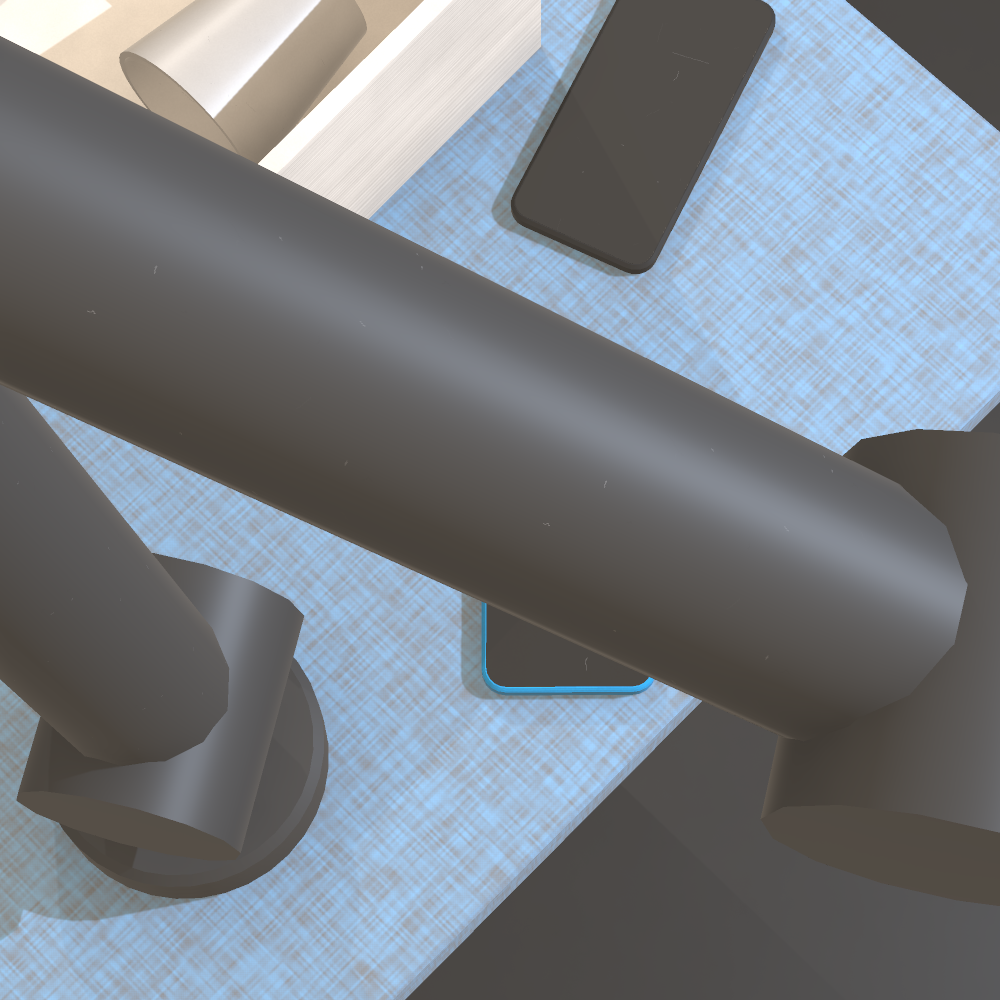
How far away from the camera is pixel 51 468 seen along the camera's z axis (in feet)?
2.83

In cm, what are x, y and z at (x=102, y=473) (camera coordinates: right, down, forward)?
(-17.0, -1.1, 123.9)

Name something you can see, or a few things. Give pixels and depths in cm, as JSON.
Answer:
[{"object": "cup", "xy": [242, 66], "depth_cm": 121.5}]

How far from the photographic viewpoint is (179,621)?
39.66 inches

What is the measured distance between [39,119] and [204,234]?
0.136 ft

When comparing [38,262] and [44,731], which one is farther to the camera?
[44,731]

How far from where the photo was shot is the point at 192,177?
61.2cm

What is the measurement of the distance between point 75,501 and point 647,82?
0.48 m

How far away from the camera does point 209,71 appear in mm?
1210

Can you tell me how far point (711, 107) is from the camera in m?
1.28

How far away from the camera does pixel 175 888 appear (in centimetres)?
115.7

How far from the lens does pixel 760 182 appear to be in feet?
4.19

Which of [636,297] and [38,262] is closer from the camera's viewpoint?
[38,262]

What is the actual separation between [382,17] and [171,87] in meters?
0.10

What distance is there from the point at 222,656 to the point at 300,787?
0.11m

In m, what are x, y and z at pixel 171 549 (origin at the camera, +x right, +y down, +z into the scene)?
(-0.140, 0.021, 1.229)

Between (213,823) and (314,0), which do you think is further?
(314,0)

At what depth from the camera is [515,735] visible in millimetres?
1202
